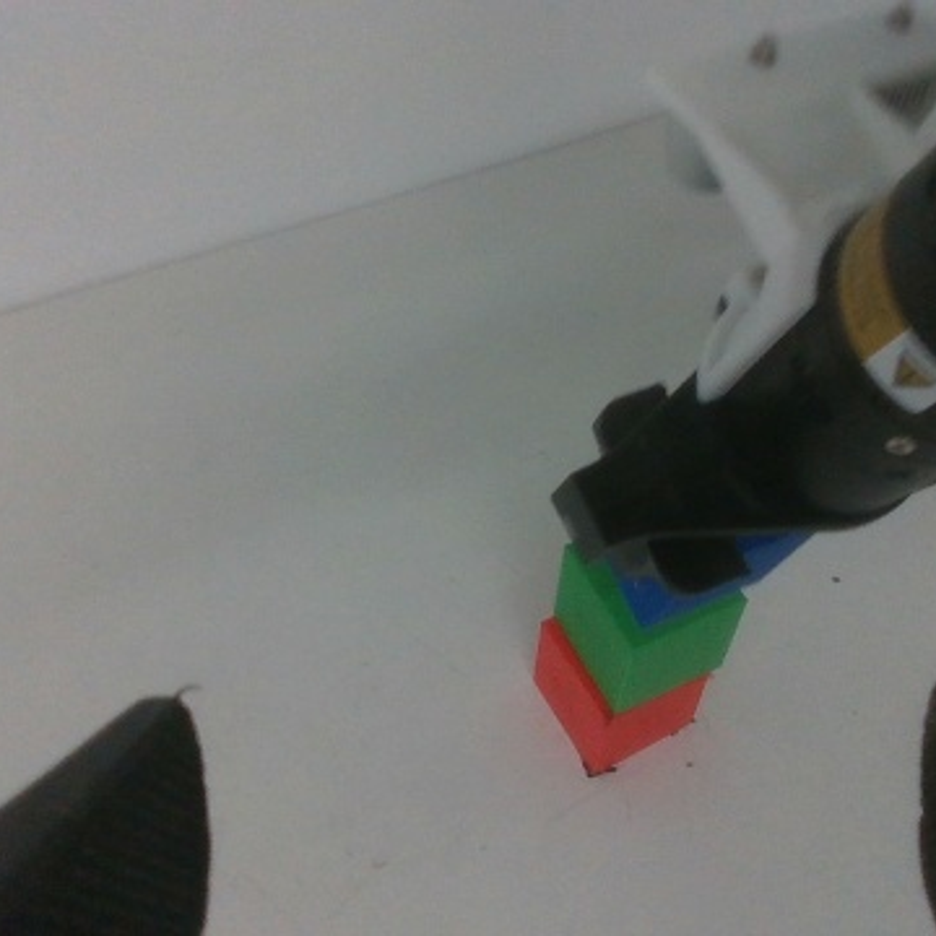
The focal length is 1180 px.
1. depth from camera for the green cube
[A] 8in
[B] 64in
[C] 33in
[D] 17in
[D]
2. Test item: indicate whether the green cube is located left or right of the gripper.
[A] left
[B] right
[B]
